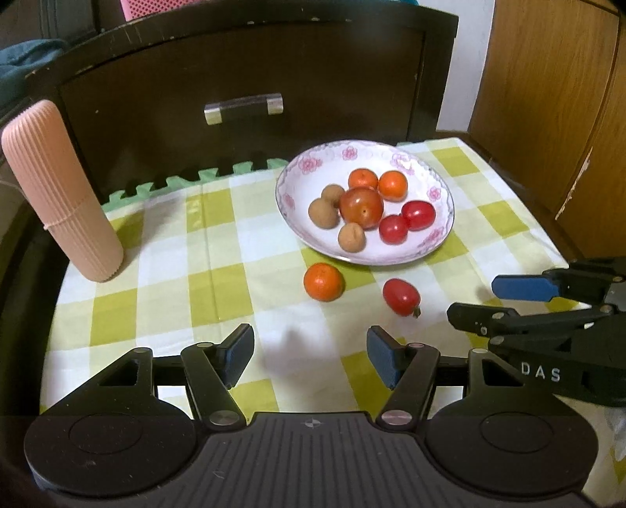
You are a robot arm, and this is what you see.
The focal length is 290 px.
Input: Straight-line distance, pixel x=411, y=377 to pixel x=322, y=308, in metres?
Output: 0.168 metres
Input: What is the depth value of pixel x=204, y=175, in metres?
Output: 0.348 metres
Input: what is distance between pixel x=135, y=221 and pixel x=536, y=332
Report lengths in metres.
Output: 0.384 metres
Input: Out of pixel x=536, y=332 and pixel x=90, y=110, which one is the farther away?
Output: Pixel x=90, y=110
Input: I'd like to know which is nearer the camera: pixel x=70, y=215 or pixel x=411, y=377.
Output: Pixel x=411, y=377
